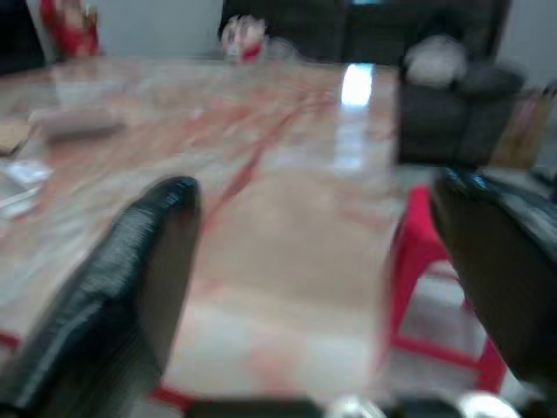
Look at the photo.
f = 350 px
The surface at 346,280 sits 23.4 centimeters from the camera.
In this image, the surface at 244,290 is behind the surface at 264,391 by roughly 5.5 centimeters.
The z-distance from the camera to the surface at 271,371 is 17.8 centimeters.
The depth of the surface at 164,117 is 53.7 centimeters.
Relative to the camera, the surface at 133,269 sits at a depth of 6.0 centimeters.
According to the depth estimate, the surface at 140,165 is 38.6 centimeters from the camera.
